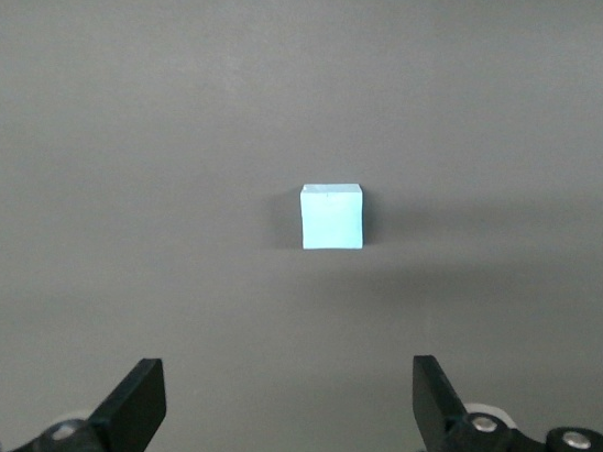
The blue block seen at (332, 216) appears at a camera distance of 42.8 cm.
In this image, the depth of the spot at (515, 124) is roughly 45.1 cm.
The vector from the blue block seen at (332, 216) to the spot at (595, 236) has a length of 31.1 cm.
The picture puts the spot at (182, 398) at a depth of 56.4 cm.
